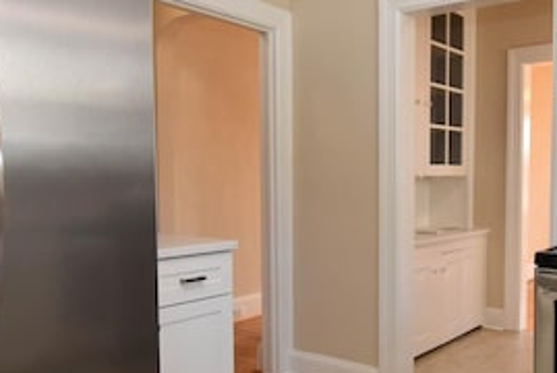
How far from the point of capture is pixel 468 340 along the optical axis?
13.0 feet

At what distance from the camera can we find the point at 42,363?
1.67 metres

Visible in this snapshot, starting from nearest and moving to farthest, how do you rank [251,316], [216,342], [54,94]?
1. [54,94]
2. [216,342]
3. [251,316]

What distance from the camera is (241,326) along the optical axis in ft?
15.6

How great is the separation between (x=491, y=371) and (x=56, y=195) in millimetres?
2703

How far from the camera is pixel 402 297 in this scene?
3.03 m

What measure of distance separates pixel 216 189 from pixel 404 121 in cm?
228

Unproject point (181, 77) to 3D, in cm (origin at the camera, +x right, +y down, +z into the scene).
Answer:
(-69, -81, 469)

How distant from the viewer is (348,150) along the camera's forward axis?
3.23m

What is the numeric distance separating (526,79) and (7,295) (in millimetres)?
3758

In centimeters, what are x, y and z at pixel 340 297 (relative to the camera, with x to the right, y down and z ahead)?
(36, 63, 327)

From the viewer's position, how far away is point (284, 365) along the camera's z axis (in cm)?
351

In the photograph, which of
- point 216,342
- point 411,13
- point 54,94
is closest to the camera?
point 54,94

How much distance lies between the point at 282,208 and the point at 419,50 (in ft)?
4.52

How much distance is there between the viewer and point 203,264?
7.44 feet

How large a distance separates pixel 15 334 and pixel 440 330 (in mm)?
2838

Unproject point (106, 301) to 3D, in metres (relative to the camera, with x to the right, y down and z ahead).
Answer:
(-0.47, 0.33, 1.79)

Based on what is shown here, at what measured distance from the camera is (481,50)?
4363 mm

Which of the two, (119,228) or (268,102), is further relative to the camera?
(268,102)

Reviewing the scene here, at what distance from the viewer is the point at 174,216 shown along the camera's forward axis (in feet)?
15.2

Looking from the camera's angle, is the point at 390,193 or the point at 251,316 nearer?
the point at 390,193

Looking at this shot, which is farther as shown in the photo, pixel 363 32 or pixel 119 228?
pixel 363 32

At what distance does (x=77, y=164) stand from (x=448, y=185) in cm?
317
